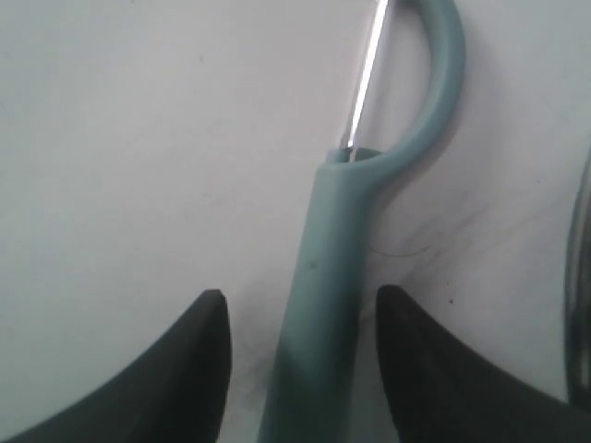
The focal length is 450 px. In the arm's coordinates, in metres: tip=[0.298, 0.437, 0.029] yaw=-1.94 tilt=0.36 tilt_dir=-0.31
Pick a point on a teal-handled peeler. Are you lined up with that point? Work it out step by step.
Teal-handled peeler: pixel (323, 305)
Going straight down, the gripper lands at: (300, 329)
Offset right in the image ~ 0.006 m
Offset up in the image ~ 0.008 m
Image right, in the arm's axes = (cos(yaw), sin(yaw)) = (cos(-1.94), sin(-1.94)) = (-0.361, -0.933)
Image up, in the arm's axes = (-sin(yaw), cos(yaw)) = (0.933, -0.361)
Move = offset right * image right + offset up * image up = 0.006 * (-0.361, -0.933) + 0.008 * (0.933, -0.361) = (0.005, -0.008) m
Target = tip + move = (0.298, 0.437) + (0.005, -0.008) = (0.303, 0.429) m
Length of the move = sqrt(0.005**2 + (-0.008)**2) = 0.009 m
Lined up (within 0.02 m)? 0.009 < 0.02, so yes
